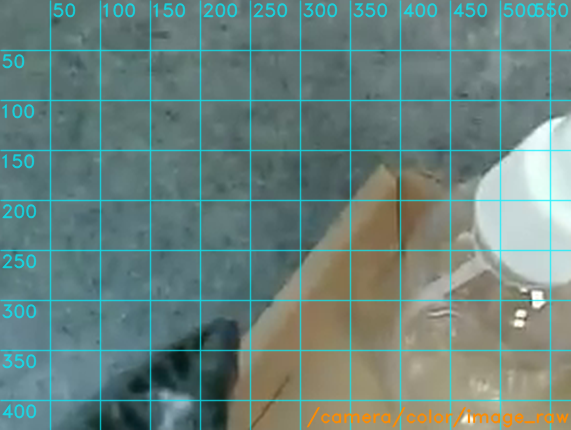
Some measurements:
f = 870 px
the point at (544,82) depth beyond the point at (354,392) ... 3.9 cm.
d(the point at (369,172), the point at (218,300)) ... 6.1 cm.
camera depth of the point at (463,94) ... 28.0 cm.
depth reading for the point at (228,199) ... 26.9 cm.
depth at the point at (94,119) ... 28.3 cm.
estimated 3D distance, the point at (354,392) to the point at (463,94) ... 10.3 cm.
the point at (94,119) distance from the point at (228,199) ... 5.3 cm.
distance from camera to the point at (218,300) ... 25.6 cm.
